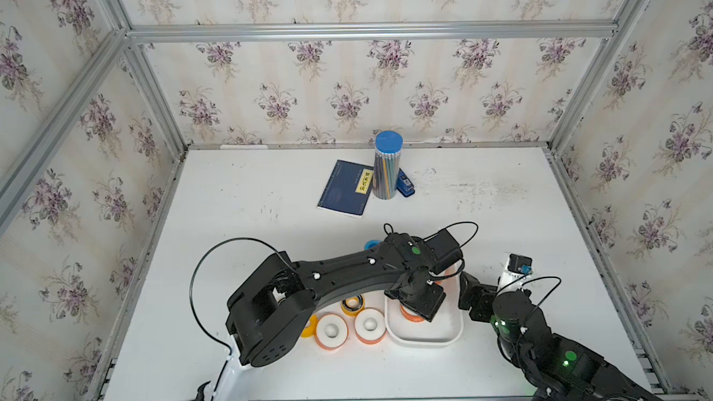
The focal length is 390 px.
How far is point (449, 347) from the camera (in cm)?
84.2
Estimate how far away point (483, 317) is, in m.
0.733
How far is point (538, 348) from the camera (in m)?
0.604
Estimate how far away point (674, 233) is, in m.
0.857
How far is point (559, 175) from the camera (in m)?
1.197
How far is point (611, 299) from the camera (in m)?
0.940
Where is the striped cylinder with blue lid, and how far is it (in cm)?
(387, 167), 100.3 cm
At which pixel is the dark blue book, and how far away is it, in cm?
(347, 191), 111.2 cm
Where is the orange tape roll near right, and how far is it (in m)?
(370, 322), 0.874 m
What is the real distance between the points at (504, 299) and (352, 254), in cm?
26.1
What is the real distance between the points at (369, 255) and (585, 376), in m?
0.351
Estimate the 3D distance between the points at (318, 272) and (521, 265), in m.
0.384
